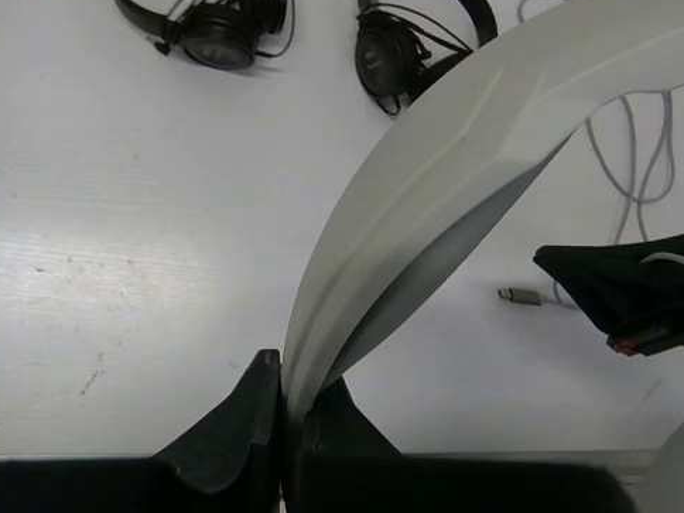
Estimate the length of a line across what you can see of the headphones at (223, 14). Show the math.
Real span ≈ 14.4 cm
Opposite edges: (123, 14), (286, 14)
Apparent span = 286 − 123 = 163 px
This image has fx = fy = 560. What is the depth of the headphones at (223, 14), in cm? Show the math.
Depth = focal length × real span ÷ apparent span = 560 × 14.4 ÷ 163 = 49.5 cm
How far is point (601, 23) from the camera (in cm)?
8.0
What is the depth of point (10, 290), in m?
0.478
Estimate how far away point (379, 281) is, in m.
0.087
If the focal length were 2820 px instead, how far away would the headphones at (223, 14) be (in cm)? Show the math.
Depth = focal length × real span ÷ apparent span = 2820 × 14.4 ÷ 163 = 249.1 cm
